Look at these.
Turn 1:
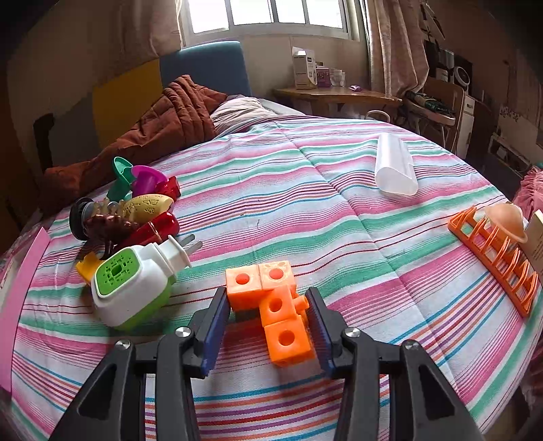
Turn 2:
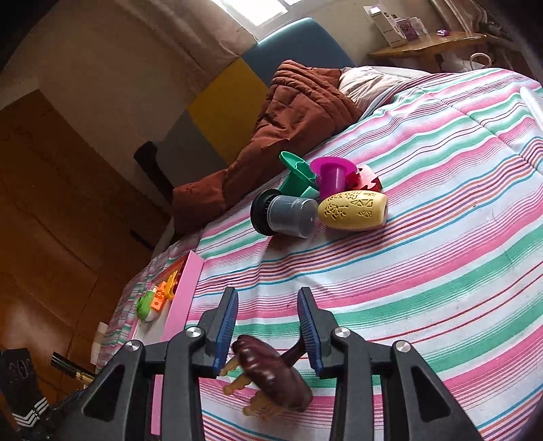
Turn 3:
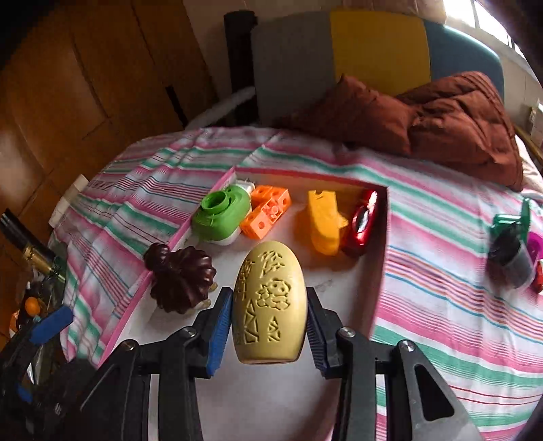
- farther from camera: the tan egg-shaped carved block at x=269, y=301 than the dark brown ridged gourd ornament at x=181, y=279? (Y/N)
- N
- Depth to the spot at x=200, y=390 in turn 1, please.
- about 3.5 inches
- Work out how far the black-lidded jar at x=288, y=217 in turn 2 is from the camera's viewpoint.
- about 8.4 inches
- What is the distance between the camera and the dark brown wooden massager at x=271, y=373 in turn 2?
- about 3.4 inches
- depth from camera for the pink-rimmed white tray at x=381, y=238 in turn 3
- about 6.2 inches
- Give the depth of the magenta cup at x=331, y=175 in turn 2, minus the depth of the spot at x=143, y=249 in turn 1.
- 3.7 inches
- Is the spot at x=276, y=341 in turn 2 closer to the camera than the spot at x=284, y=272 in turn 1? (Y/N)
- N
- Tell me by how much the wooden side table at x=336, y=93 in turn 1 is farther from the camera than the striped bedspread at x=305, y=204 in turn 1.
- about 19.0 inches
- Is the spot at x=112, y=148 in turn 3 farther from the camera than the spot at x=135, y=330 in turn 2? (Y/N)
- Y
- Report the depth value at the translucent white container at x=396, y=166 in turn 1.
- about 7.6 inches
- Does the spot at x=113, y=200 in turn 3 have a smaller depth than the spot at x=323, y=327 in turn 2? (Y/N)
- N
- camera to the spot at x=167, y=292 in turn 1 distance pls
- about 4.9 inches
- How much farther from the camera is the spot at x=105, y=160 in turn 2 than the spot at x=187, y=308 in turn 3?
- 43.3 inches
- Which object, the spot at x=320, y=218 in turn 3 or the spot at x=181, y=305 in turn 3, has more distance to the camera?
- the spot at x=320, y=218 in turn 3
